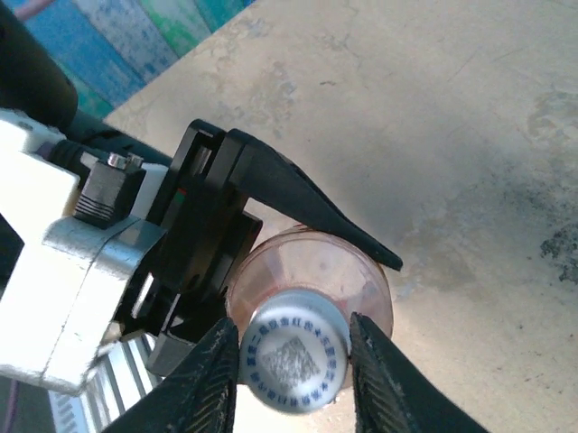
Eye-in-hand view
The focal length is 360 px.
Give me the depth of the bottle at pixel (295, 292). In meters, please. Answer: Roughly 0.10 meters.
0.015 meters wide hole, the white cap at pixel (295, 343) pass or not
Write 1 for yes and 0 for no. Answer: 0
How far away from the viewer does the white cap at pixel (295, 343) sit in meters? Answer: Roughly 0.09 meters.
